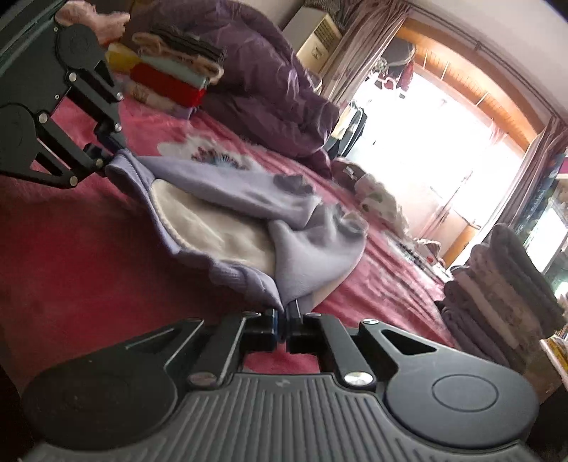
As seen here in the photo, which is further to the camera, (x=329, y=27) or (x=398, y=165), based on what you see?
(x=398, y=165)

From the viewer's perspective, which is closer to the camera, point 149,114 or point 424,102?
point 149,114

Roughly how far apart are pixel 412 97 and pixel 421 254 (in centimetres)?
326.3

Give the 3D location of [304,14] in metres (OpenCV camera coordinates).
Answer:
(0.209, -1.954, 1.668)

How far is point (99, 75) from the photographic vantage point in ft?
0.455

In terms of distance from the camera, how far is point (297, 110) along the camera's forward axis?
84.3cm

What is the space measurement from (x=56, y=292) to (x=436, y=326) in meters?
0.473

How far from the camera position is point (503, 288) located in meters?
0.353

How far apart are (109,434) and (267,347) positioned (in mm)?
67

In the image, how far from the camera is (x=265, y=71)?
0.762 m

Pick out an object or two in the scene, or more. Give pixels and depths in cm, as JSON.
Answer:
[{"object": "purple duvet", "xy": [263, 82], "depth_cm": 77.3}]

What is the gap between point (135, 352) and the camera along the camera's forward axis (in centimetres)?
6.0

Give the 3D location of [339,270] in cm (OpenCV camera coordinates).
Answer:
(6.3, 3.3, 27.3)

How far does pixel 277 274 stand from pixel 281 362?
75mm

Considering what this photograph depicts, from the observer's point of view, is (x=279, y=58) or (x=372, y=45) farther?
(x=372, y=45)

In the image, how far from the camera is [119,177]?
0.539 feet

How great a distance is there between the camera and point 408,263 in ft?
1.981

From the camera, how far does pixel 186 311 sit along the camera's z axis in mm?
165
